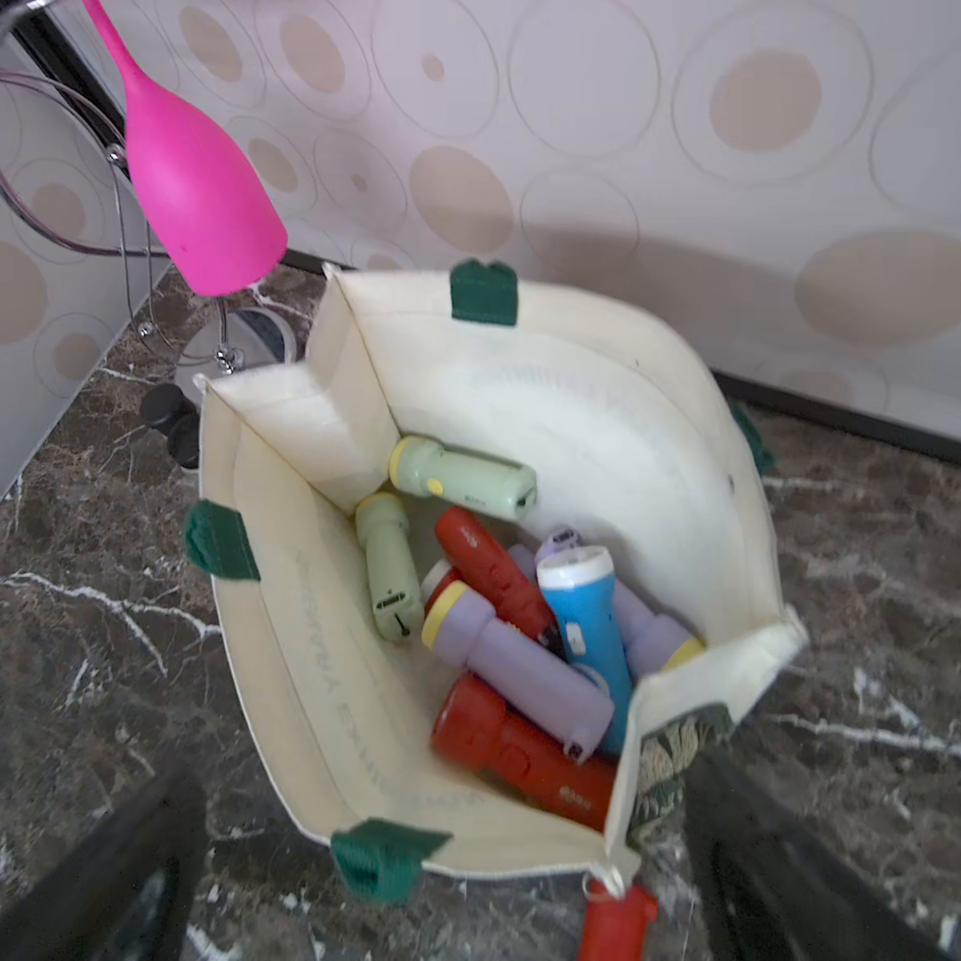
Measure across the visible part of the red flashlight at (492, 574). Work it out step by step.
Actual size ≈ 12.8 cm
Edges: (441, 517), (561, 649)
Apparent size = √((561 - 441)² + (649 - 517)²) = 178 px
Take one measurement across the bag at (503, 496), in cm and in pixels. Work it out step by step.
Actual size ≈ 25.2 cm
Edges: (470, 877), (522, 282)
Apparent size = √((522 - 470)² + (877 - 282)²) = 597 px
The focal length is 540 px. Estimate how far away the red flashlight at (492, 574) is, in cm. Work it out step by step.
Distance = focal length × actual size / apparent size = 540 × 12.8 / 178 = 38.8 cm
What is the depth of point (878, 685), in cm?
37.0
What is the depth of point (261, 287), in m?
0.638
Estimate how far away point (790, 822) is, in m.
0.075
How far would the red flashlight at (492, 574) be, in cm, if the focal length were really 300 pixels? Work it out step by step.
Distance = focal length × actual size / apparent size = 300 × 12.8 / 178 = 21.6 cm
